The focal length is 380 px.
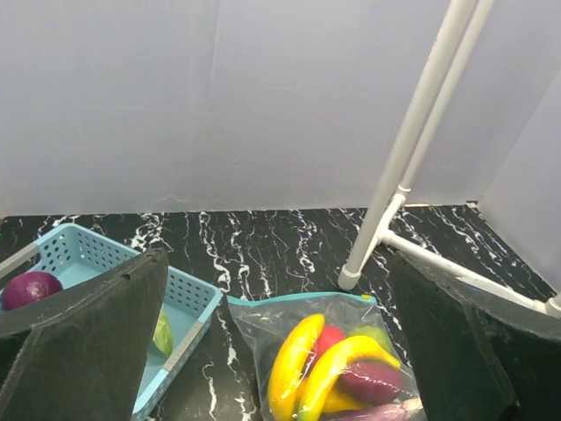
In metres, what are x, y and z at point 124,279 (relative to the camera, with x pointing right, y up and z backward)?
(-0.046, -0.020, -0.112)

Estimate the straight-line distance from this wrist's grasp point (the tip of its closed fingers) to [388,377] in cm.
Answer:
40.8

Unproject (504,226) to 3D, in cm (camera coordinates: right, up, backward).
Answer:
(59.7, -4.3, -99.8)

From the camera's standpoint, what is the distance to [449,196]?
1.039m

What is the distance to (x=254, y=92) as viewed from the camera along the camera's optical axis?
0.709 metres

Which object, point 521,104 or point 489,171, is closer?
point 521,104

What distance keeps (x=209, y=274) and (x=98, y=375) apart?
0.609 m

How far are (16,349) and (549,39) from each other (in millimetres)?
1054

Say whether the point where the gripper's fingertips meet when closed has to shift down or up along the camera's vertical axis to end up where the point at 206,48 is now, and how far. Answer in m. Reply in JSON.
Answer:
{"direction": "up", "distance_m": 0.292}

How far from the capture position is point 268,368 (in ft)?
1.754

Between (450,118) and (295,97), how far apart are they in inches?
15.58

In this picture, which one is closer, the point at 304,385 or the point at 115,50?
the point at 304,385

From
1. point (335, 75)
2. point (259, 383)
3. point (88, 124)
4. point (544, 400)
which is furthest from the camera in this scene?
point (335, 75)

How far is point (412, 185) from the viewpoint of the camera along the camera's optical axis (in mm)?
980

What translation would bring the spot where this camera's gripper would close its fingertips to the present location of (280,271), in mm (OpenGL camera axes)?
(0, -98, -580)

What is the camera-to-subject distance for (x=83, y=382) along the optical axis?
0.291ft

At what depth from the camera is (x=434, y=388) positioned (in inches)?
4.23

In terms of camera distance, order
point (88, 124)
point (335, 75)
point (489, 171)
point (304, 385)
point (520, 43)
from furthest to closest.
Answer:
point (489, 171), point (520, 43), point (335, 75), point (88, 124), point (304, 385)

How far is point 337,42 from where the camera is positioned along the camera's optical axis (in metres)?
0.693

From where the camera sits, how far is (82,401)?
88mm

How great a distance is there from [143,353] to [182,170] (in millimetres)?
672

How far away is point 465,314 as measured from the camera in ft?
0.292

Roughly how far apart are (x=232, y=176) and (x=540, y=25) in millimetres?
723

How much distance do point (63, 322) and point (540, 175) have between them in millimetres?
1076

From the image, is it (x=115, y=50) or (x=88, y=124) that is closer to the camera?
(x=115, y=50)

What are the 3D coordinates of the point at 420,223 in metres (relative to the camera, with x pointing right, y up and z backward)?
(0.349, -0.032, -0.942)

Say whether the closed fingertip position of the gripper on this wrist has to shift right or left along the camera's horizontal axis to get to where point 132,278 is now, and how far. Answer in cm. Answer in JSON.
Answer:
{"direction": "left", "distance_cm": 4.4}
